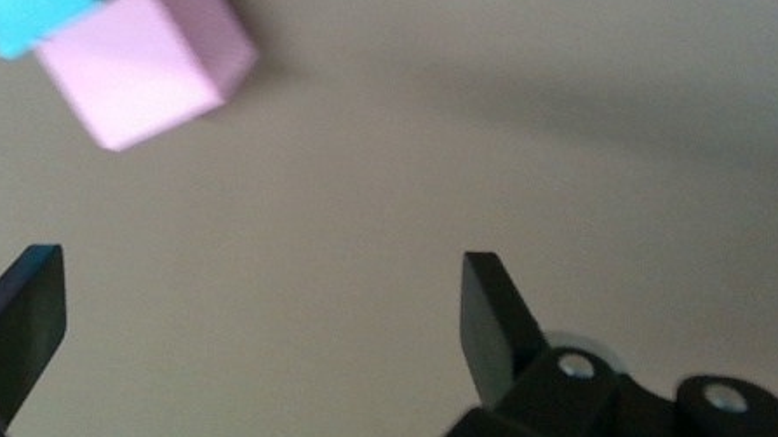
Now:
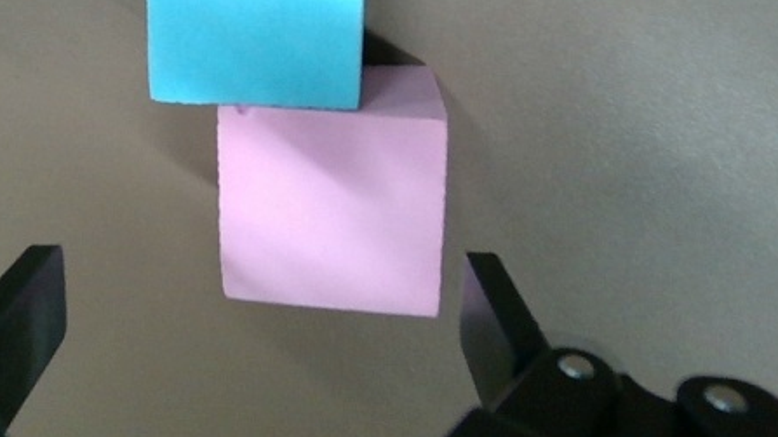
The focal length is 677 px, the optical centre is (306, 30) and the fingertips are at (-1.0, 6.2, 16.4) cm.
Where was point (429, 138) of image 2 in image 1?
[139, 1]
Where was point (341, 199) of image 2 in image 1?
[125, 61]
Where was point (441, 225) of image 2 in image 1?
[178, 41]
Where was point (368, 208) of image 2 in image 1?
[140, 58]
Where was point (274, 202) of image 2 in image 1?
[100, 82]
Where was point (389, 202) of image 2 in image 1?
[145, 47]
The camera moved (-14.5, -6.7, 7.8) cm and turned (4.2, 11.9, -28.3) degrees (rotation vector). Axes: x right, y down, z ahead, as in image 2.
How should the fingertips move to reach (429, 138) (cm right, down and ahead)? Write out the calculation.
Same point in image 1: (139, 1)
Lens distortion: small
Without the rotation = (139, 1) rotated by (-4.2, -11.9, 28.3) degrees = (11, -68)
Parallax in x = 11 - 429 = -418 px
Pixels from centre = 11 - 306 = -295 px
Depth = (focal length * move right - pixels from centre * move ahead) / parallax = (677 * (-14.5) - (-295) * 7.8) / (-418) = (-9816.5 - (-2301)) / (-418) = -7515.5 / (-418) = 18.0 cm
Right of the camera = (x - centre x) * depth / focal length = (429 - 306) * 18.0 / 677 = 3.3 cm
Down from the camera = (y - centre y) * depth / focal length = (138 - 30) * 18.0 / 677 = 2.9 cm
Offset = (right, down, depth) - fingertips = (3.3, 2.9, 18.0) - (-1.0, 6.2, 16.4) = (4.3, -3.3, 1.6) cm
Is that point where the fingertips would close? no
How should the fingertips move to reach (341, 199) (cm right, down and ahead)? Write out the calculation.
Same point in image 1: (125, 61)
Lens distortion: small
Without the rotation = (125, 61) rotated by (-4.2, -11.9, 28.3) degrees = (-36, -20)
Parallax in x = -36 - 341 = -377 px
Pixels from centre = -36 - 306 = -342 px
Depth = (focal length * move right - pixels from centre * move ahead) / parallax = (677 * (-14.5) - (-342) * 7.8) / (-377) = (-9816.5 - (-2667.6)) / (-377) = -7148.9 / (-377) = 19.0 cm
Right of the camera = (x - centre x) * depth / focal length = (341 - 306) * 19.0 / 677 = 1.0 cm
Down from the camera = (y - centre y) * depth / focal length = (199 - 30) * 19.0 / 677 = 4.7 cm
Offset = (right, down, depth) - fingertips = (1.0, 4.7, 19.0) - (-1.0, 6.2, 16.4) = (2.0, -1.5, 2.6) cm
Is that point where the fingertips would close? no
